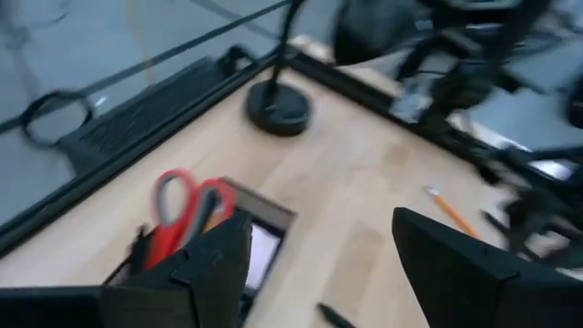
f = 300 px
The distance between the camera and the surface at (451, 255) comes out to seventy-two millimetres.
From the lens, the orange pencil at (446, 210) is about four hundred ninety-six millimetres away.
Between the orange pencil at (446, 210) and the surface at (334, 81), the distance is three hundred forty-seven millimetres.
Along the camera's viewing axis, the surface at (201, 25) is two thousand four hundred seventy-three millimetres out.
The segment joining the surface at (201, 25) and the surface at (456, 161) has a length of two thousand four hundred seventy-nine millimetres.
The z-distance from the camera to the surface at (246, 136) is four hundred ninety-three millimetres.
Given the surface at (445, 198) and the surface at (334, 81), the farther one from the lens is the surface at (334, 81).
